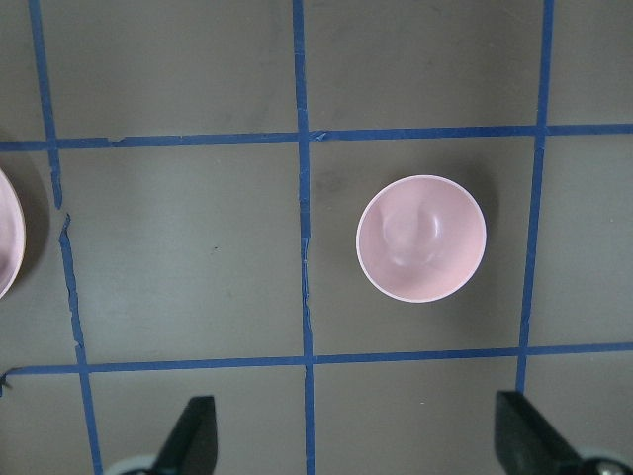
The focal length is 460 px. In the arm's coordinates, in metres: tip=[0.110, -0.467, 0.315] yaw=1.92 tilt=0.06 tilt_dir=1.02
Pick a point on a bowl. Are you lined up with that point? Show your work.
Bowl: pixel (420, 235)
Spot straight below the gripper: (321, 249)
Offset right in the image ≈ 0.102 m
Offset up in the image ≈ 0.013 m
Image right, in the arm's axes = (cos(yaw), sin(yaw)) = (cos(1.92), sin(1.92)) = (-0.342, 0.940)
Image up, in the arm's axes = (-sin(yaw), cos(yaw)) = (-0.940, -0.342)
Move = offset right · image right + offset up · image up = 0.102 · (-0.342, 0.940) + 0.013 · (-0.940, -0.342) = (-0.047, 0.091) m
Goal = tip + move = (0.110, -0.467) + (-0.047, 0.091) = (0.063, -0.376) m
Length of the move = √((-0.047)² + 0.091²) = 0.102 m
Lined up (within 0.02 m)? 0.102 ≥ 0.02, so no
